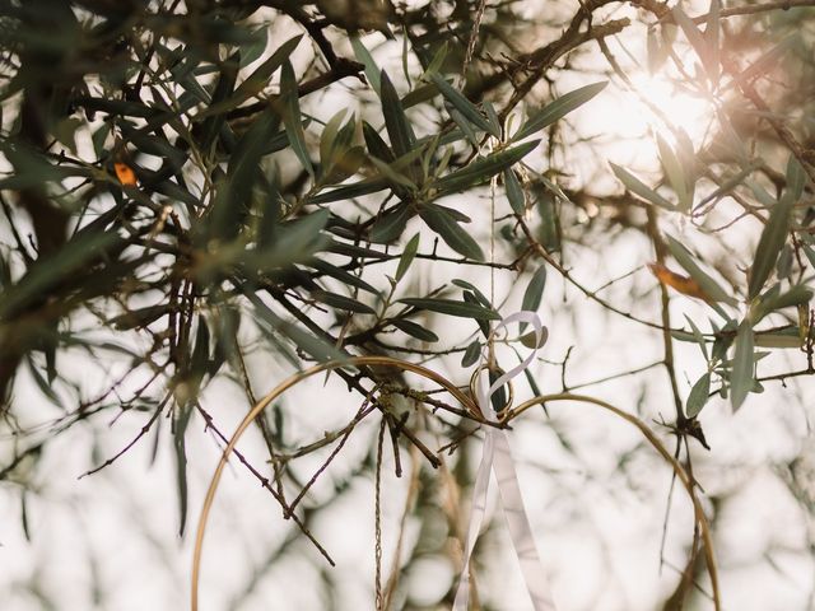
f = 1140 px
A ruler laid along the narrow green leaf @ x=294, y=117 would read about 4.8 cm.
